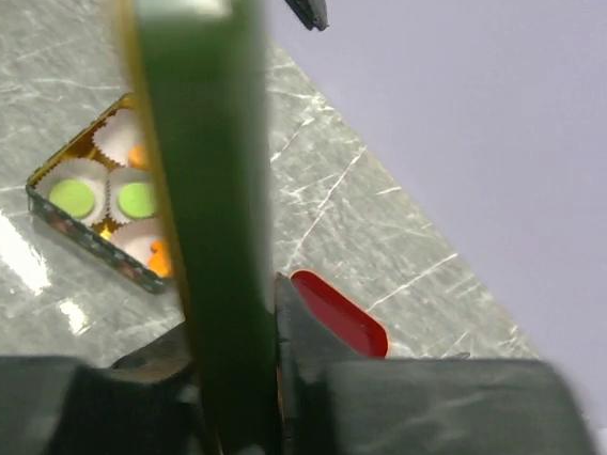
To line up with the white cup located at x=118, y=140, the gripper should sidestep left.
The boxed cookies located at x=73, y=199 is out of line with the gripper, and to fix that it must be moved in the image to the right.
